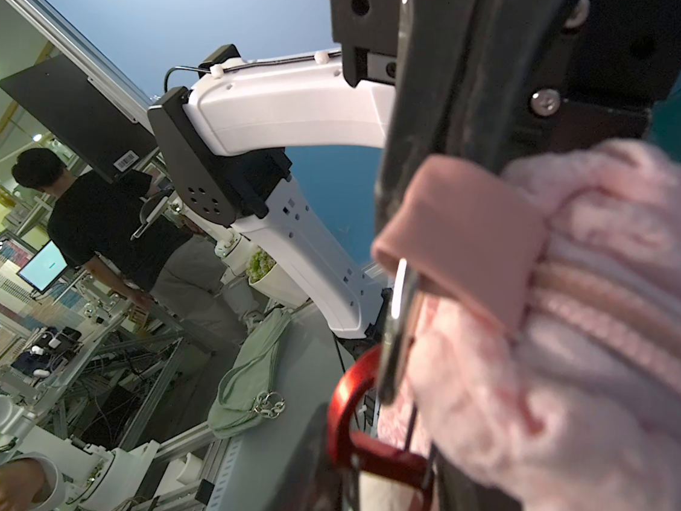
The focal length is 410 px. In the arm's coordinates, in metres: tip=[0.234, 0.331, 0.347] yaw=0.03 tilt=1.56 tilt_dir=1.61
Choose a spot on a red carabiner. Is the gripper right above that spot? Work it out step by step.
Red carabiner: at (359, 452)
Spot straight below the gripper: below the image
Gap right in the image: about 0.006 m
Gap up in the image: about -0.014 m (measured in the arm's xy plane; from this camera angle, the point appears above the landing spot)
Image right, in the arm's axes = (cos(yaw), sin(yaw)) = (cos(0.03), sin(0.03)) = (1.000, 0.030)
Image up, in the arm's axes = (-sin(yaw), cos(yaw)) = (-0.030, 1.000)
Move = gap right * image right + gap up * image up = 0.006 * (1.000, 0.030) + (-0.014) * (-0.030, 1.000) = (0.006, -0.014) m
Goal = tip + move = (0.234, 0.331) + (0.006, -0.014) = (0.240, 0.317) m
Distance to move = sqrt(0.006^2 + (-0.014)^2) = 0.015 m
Lined up (within 0.02 m)? 0.015 < 0.02, so yes
